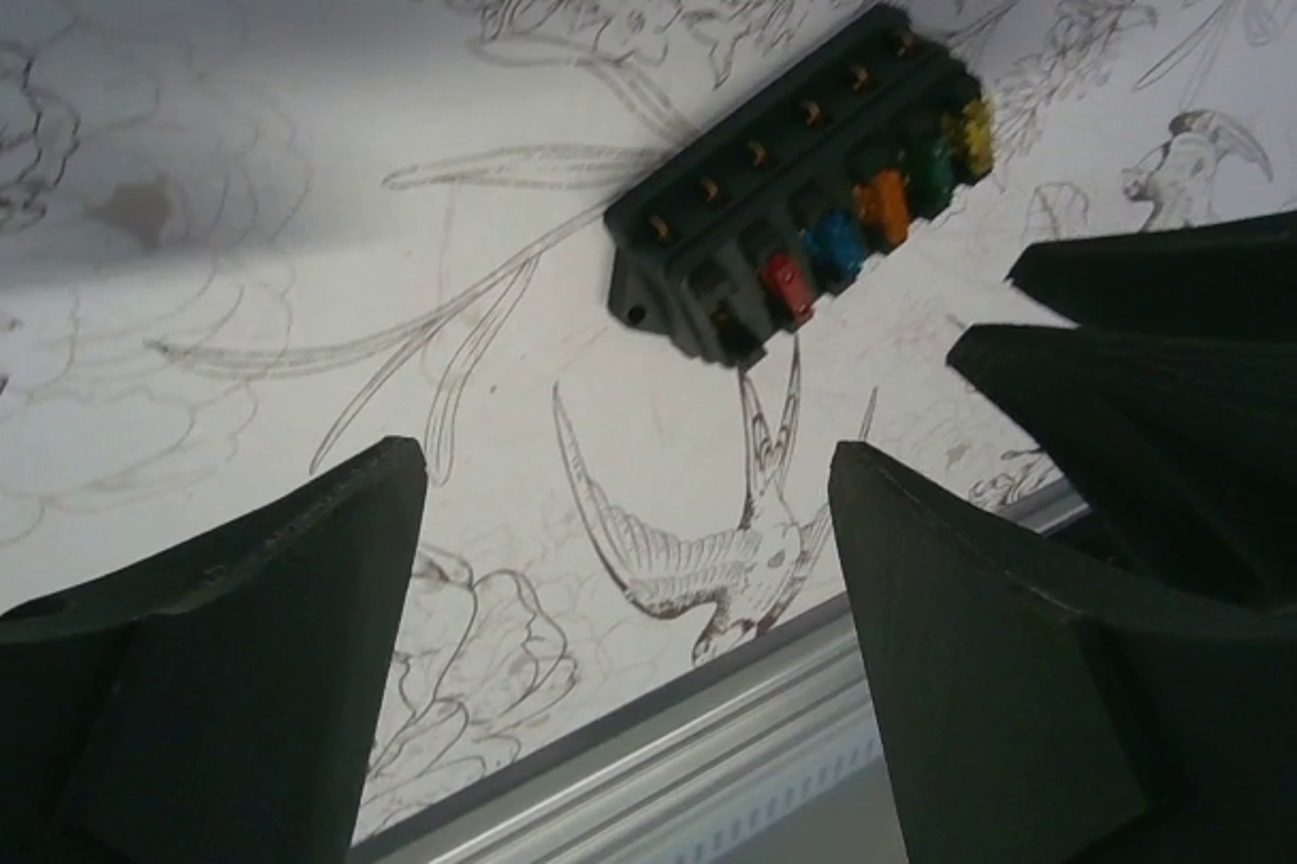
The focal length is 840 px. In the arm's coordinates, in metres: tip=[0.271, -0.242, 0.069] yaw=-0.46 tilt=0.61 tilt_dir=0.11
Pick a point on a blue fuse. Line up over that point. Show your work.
Blue fuse: at (839, 250)
Spot straight below the gripper: (469, 304)
Offset right in the image ≈ 0.081 m
Offset up in the image ≈ 0.009 m
Image right, in the arm's axes = (cos(yaw), sin(yaw)) = (cos(-0.46), sin(-0.46)) = (0.896, -0.444)
Image up, in the arm's axes = (-sin(yaw), cos(yaw)) = (0.444, 0.896)
Move = offset right × image right + offset up × image up = 0.081 × (0.896, -0.444) + 0.009 × (0.444, 0.896) = (0.077, -0.028) m
New position = tip + move = (0.271, -0.242) + (0.077, -0.028) = (0.348, -0.270) m
Distance to move = √(0.077² + (-0.028)²) = 0.082 m
Lined up before the move (within 0.02 m)? 0.082 ≥ 0.02, so no
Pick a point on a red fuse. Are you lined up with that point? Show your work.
Red fuse: at (783, 278)
Spot straight below the gripper: (469, 304)
Offset right in the image ≈ 0.065 m
Offset up in the image ≈ 0.006 m
Image right, in the arm's axes = (cos(yaw), sin(yaw)) = (cos(-0.46), sin(-0.46)) = (0.896, -0.444)
Image up, in the arm's axes = (-sin(yaw), cos(yaw)) = (0.444, 0.896)
Move = offset right × image right + offset up × image up = 0.065 × (0.896, -0.444) + 0.006 × (0.444, 0.896) = (0.061, -0.023) m
New position = tip + move = (0.271, -0.242) + (0.061, -0.023) = (0.332, -0.265) m
Distance to move = √(0.061² + (-0.023)²) = 0.065 m
Lined up (within 0.02 m)? 0.065 ≥ 0.02, so no
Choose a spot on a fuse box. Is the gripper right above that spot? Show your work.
Fuse box: at (764, 218)
Spot straight below the gripper: (469, 304)
Offset right in the image ≈ 0.063 m
Offset up in the image ≈ 0.019 m
Image right, in the arm's axes = (cos(yaw), sin(yaw)) = (cos(-0.46), sin(-0.46)) = (0.896, -0.444)
Image up, in the arm's axes = (-sin(yaw), cos(yaw)) = (0.444, 0.896)
Move = offset right × image right + offset up × image up = 0.063 × (0.896, -0.444) + 0.019 × (0.444, 0.896) = (0.065, -0.011) m
New position = tip + move = (0.271, -0.242) + (0.065, -0.011) = (0.336, -0.253) m
Distance to move = √(0.065² + (-0.011)²) = 0.066 m
Lined up (within 0.02 m)? 0.066 ≥ 0.02, so no
